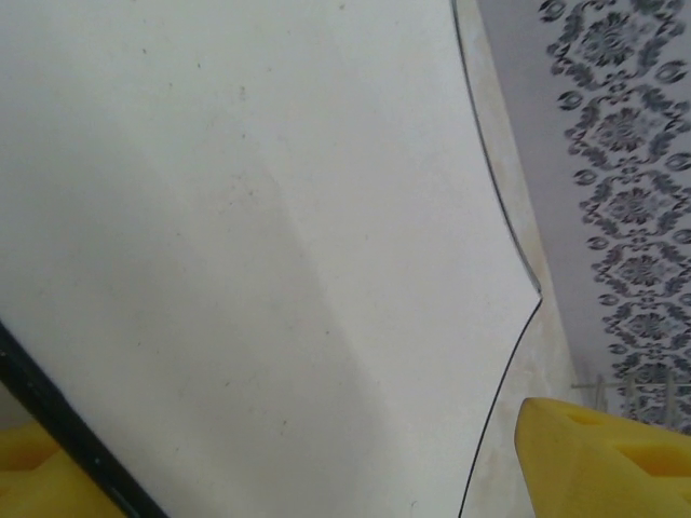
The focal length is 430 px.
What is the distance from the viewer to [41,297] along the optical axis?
96 mm

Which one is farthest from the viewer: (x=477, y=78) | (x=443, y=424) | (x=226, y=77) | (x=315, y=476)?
(x=477, y=78)

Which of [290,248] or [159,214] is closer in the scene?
[159,214]

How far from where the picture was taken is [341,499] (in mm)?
167

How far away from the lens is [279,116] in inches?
5.93

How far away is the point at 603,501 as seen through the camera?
0.215 ft

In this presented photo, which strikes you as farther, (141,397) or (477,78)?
(477,78)

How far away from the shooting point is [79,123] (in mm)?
103

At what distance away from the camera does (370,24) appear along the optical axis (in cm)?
19.3

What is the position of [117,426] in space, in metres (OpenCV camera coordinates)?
(-0.040, 0.029, 0.075)

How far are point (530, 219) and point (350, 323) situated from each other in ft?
0.770

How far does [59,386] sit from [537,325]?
341 mm

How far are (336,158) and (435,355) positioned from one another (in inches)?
4.64

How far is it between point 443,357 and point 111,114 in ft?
0.625

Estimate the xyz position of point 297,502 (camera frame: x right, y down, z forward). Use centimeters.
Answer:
(-1.5, 8.6, 15.0)

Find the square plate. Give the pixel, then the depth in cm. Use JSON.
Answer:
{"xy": [271, 216], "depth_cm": 14.7}

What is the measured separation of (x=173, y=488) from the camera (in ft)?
0.385

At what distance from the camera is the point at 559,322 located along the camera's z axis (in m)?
0.397
